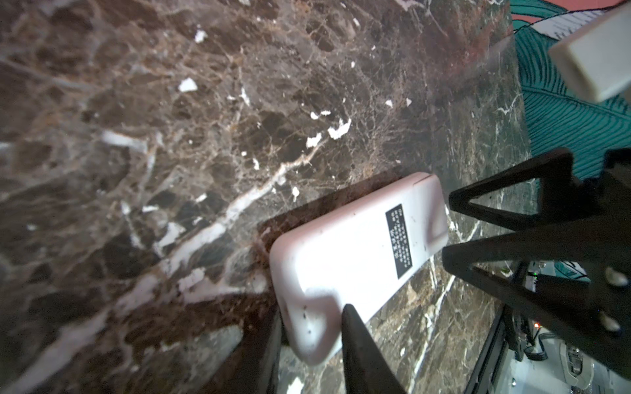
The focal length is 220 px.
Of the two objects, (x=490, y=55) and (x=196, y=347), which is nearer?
(x=196, y=347)

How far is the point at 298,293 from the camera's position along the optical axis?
3.35 inches

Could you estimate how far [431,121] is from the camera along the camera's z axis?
201 mm

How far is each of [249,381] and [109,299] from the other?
0.157ft

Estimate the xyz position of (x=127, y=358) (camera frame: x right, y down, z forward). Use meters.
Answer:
(-0.056, 0.049, 0.068)

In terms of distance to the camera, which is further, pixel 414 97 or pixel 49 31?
pixel 414 97

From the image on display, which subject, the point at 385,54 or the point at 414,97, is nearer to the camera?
the point at 385,54

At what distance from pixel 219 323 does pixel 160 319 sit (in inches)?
0.78

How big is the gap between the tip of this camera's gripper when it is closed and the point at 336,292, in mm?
16

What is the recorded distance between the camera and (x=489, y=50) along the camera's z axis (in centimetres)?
32.9

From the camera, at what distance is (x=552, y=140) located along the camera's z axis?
0.485m

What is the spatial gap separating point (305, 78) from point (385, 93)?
0.073 meters

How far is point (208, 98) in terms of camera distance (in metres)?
0.087

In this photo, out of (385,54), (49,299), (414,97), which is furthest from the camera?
(414,97)

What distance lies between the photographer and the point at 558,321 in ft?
0.350

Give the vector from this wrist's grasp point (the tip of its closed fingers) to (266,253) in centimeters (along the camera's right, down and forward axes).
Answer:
(-1.7, -2.5, 0.3)

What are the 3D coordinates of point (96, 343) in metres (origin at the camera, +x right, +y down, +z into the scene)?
(-0.062, 0.042, 0.064)

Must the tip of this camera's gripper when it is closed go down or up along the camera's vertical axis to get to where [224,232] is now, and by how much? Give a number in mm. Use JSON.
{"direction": "up", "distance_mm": 35}

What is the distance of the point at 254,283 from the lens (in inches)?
3.68

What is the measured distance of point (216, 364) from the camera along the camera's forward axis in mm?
83

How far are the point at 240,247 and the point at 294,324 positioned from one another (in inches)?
1.38

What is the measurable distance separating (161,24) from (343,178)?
0.101 m

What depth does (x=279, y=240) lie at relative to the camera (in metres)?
0.091

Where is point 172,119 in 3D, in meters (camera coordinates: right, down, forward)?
(-0.049, -0.024, 0.079)

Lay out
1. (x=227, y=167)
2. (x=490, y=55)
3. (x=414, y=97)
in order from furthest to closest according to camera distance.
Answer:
(x=490, y=55)
(x=414, y=97)
(x=227, y=167)

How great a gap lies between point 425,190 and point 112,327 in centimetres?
16.3

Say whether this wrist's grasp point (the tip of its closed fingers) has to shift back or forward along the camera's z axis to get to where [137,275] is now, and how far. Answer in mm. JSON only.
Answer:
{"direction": "back", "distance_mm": 23}
